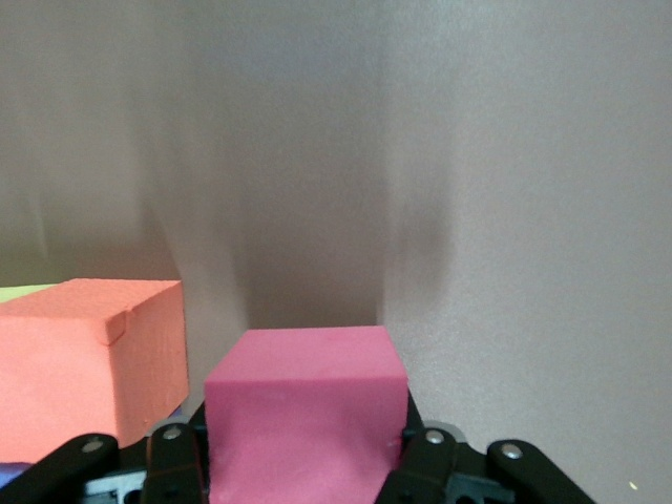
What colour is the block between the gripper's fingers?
Bright pink
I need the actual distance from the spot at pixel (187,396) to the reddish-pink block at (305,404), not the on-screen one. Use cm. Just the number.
12.6
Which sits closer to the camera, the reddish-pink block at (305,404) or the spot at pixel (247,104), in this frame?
reddish-pink block at (305,404)
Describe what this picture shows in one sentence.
A black gripper has a pink block between its fingers, with an orange block to the left and a plain grey surface behind them.
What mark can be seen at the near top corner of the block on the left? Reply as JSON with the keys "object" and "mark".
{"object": "block on the left", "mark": "a crack or cut line around the corner"}
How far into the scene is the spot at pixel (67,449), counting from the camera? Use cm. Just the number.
10.4
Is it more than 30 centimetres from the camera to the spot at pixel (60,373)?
No.
